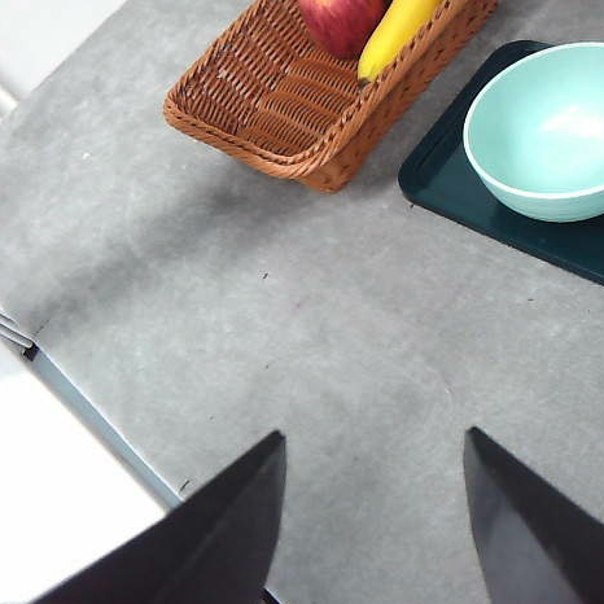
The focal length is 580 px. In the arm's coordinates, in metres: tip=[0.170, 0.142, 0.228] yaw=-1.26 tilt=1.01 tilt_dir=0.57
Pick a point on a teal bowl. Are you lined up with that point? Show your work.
Teal bowl: pixel (570, 128)
Where the gripper would land if it went straight down: (528, 592)
Offset right in the image ≈ 0.071 m
Offset up in the image ≈ 0.277 m
Image right, in the arm's axes = (cos(yaw), sin(yaw)) = (cos(-1.26), sin(-1.26)) = (0.306, -0.952)
Image up, in the arm's axes = (-sin(yaw), cos(yaw)) = (0.952, 0.306)
Move = offset right × image right + offset up × image up = 0.071 × (0.306, -0.952) + 0.277 × (0.952, 0.306) = (0.285, 0.017) m
Target = tip + move = (0.170, 0.142) + (0.285, 0.017) = (0.455, 0.159) m
Distance to move = √(0.285² + 0.017²) = 0.286 m
Lined up (within 0.02 m)? 0.286 ≥ 0.02, so no
